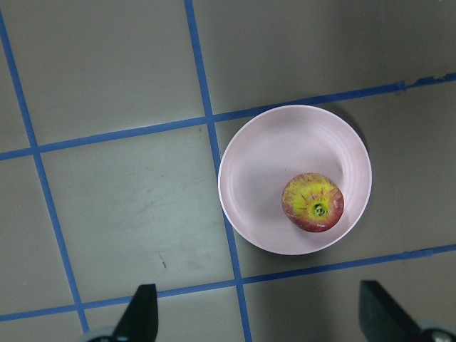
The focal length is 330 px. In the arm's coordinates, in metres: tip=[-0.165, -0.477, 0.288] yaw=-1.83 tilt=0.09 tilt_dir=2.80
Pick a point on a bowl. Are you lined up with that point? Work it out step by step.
Bowl: at (287, 142)
Where the gripper would land: (240, 173)
Offset right in the image: about 0.062 m
Offset up in the image: about 0.041 m
Image right, in the arm's axes = (cos(yaw), sin(yaw)) = (cos(-1.83), sin(-1.83)) = (-0.256, -0.967)
Image up, in the arm's axes = (-sin(yaw), cos(yaw)) = (0.967, -0.256)
Move = offset right * image right + offset up * image up = 0.062 * (-0.256, -0.967) + 0.041 * (0.967, -0.256) = (0.024, -0.070) m
New position = tip + move = (-0.165, -0.477) + (0.024, -0.070) = (-0.141, -0.547) m
Distance to move = sqrt(0.024^2 + (-0.070)^2) = 0.074 m
Lined up (within 0.02 m)? 0.074 >= 0.02, so no
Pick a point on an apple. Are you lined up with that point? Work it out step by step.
Apple: at (312, 199)
Where the gripper would land: (240, 173)
Offset right in the image: about 0.081 m
Offset up in the image: about -0.018 m
Image right, in the arm's axes = (cos(yaw), sin(yaw)) = (cos(-1.83), sin(-1.83)) = (-0.256, -0.967)
Image up, in the arm's axes = (-sin(yaw), cos(yaw)) = (0.967, -0.256)
Move = offset right * image right + offset up * image up = 0.081 * (-0.256, -0.967) + (-0.018) * (0.967, -0.256) = (-0.038, -0.074) m
New position = tip + move = (-0.165, -0.477) + (-0.038, -0.074) = (-0.203, -0.551) m
Distance to move = sqrt((-0.038)^2 + (-0.074)^2) = 0.083 m
Lined up (within 0.02 m)? 0.083 >= 0.02, so no
